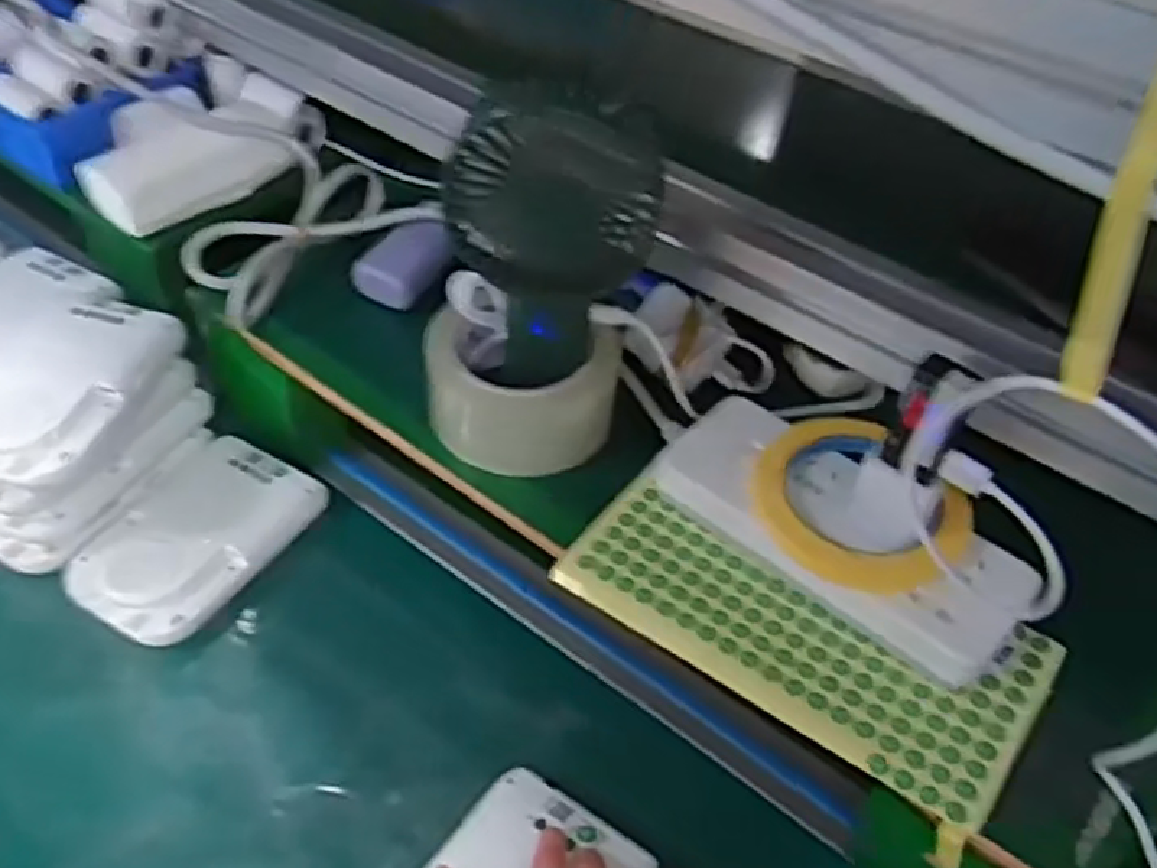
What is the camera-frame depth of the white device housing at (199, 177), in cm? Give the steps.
Edge pixels: (85, 198), (282, 121)
Actual span across the line of sight ~ 15.3 cm
Span in pixels = sqrt((282 - 85)**2 + (198 - 121)**2) = 212 px
Focal length ~ 1000 px
Distance = focal length * actual span / span in pixels = 1000 * 15.3 / 212 = 72.2 cm
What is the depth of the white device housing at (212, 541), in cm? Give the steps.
Edge pixels: (101, 623), (282, 463)
Actual span across the line of sight ~ 15.6 cm
Span in pixels = sqrt((282 - 101)**2 + (623 - 463)**2) = 242 px
Distance = focal length * actual span / span in pixels = 1000 * 15.6 / 242 = 64.5 cm
